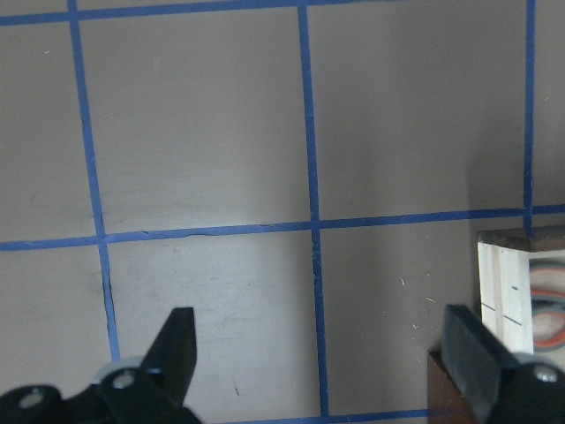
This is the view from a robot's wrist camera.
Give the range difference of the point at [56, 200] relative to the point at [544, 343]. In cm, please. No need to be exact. about 6 centimetres
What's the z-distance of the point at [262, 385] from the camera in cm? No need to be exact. about 48 centimetres
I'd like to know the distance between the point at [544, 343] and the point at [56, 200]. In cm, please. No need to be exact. about 51 centimetres
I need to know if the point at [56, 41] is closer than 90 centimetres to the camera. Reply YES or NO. YES
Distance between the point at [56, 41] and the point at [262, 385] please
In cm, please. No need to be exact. about 44 centimetres
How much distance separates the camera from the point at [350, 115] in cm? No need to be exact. about 44 centimetres
